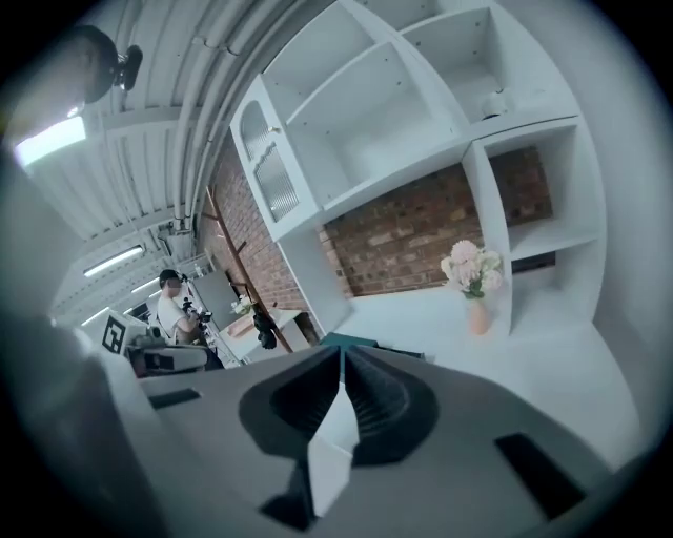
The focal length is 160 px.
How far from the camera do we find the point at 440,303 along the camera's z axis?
22.14 inches

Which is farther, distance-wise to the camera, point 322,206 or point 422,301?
point 422,301

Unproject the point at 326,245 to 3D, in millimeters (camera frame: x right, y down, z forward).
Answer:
(-84, -135, 913)

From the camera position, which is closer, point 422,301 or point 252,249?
point 422,301

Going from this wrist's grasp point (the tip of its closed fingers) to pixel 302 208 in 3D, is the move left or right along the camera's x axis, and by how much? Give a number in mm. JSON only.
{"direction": "left", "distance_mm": 114}

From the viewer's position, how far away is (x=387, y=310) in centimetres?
73.7

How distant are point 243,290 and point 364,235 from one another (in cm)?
202.0

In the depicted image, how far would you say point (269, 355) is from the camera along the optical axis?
1041 mm

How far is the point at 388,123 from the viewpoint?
1.417 ft

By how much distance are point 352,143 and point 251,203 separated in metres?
1.018

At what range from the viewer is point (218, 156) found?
1231 mm

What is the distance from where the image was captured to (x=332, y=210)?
1.682ft

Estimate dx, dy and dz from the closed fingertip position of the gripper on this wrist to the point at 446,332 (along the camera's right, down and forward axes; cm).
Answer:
(35.7, 16.0, 34.4)

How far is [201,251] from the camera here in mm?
2974

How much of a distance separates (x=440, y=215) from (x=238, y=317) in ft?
8.863

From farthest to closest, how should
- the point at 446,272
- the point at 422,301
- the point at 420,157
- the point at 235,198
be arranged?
the point at 235,198 → the point at 422,301 → the point at 446,272 → the point at 420,157

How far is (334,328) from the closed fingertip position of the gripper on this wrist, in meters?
0.720

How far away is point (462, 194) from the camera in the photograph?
470 mm

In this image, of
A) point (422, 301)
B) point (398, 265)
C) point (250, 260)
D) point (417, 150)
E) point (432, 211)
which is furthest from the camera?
point (250, 260)

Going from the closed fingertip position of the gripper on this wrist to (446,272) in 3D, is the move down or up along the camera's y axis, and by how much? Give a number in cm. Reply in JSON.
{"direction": "up", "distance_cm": 4.3}

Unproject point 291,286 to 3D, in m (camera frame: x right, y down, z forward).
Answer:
(-0.413, 0.150, 1.298)

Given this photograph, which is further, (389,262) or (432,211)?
(389,262)

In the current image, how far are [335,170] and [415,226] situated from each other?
389 millimetres

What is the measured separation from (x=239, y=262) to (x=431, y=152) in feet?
2.940

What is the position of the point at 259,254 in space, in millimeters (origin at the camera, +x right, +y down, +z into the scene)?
(-774, -131, 1405)

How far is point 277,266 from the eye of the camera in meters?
1.304

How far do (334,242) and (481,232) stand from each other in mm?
686
